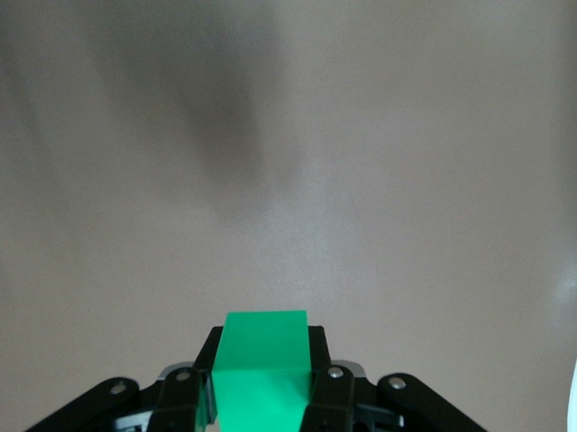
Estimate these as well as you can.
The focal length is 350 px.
foreground pick, point (232, 64) vs the green cube seen at (264, 371)	green cube seen at (264, 371)
foreground pick, point (190, 40) vs point (389, 259)	point (190, 40)
foreground pick, point (528, 256) vs point (99, 399)	point (99, 399)
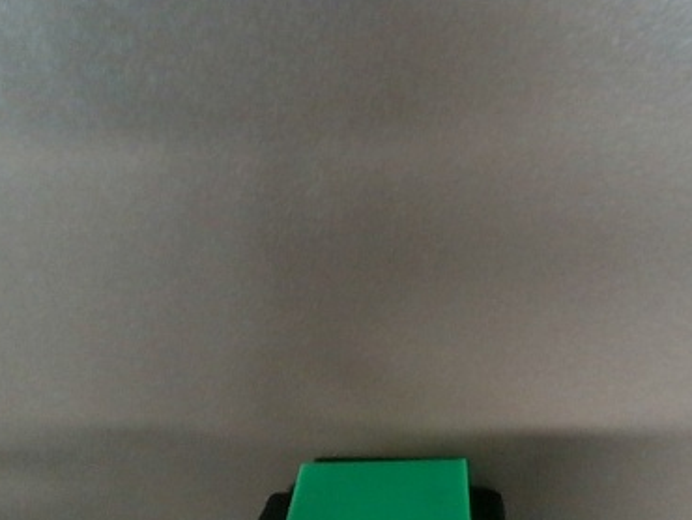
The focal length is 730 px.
foreground pick, point (573, 60) vs point (21, 244)	point (573, 60)
